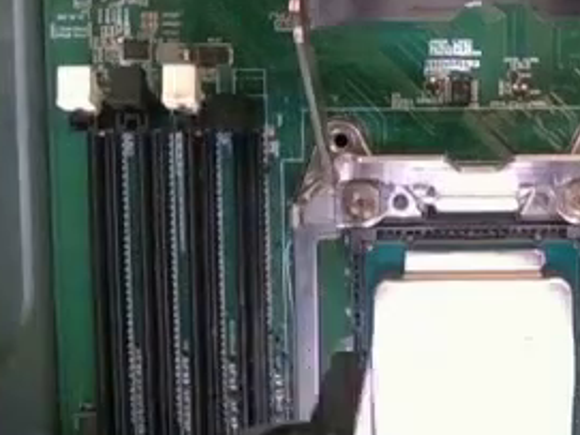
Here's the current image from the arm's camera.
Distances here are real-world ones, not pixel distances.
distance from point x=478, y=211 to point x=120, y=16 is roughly 8.6cm
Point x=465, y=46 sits 17.3cm from the camera.
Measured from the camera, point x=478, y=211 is 17.1cm away.
